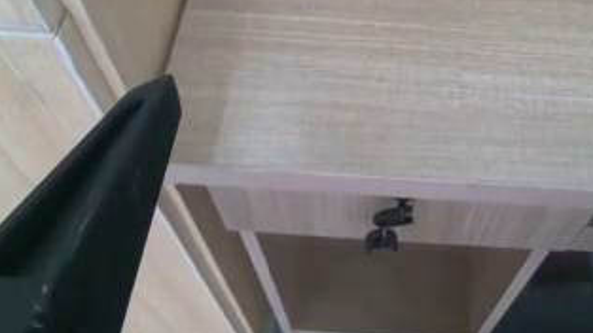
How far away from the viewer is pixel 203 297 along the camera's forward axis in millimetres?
711

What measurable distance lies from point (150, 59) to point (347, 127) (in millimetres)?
139

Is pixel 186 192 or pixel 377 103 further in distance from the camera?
pixel 186 192

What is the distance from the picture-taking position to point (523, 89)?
412 millimetres

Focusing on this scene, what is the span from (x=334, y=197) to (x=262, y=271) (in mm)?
254

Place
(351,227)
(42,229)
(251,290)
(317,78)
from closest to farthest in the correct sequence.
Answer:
(42,229), (317,78), (351,227), (251,290)

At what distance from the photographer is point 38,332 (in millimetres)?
81

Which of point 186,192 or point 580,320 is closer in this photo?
point 186,192

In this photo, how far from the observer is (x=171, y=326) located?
839 mm

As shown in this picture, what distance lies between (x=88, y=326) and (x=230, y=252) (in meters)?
0.589

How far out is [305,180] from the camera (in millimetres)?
398

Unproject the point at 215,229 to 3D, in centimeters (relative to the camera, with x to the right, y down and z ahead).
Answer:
(-7.4, 5.9, 60.4)

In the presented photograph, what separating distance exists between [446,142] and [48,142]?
257mm

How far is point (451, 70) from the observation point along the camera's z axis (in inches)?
16.69

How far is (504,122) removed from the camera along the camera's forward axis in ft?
1.316

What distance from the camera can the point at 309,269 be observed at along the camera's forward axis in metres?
0.958

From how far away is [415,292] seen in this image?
0.934m

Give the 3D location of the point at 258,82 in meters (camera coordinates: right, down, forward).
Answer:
(-0.025, -0.058, 0.428)

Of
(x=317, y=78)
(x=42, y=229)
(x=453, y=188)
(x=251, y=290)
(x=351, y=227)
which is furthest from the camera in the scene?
(x=251, y=290)

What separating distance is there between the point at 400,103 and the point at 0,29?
238mm

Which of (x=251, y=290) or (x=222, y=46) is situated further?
(x=251, y=290)

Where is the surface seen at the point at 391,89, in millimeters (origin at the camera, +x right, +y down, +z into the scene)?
(66, -52, 419)

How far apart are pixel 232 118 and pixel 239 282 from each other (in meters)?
0.384
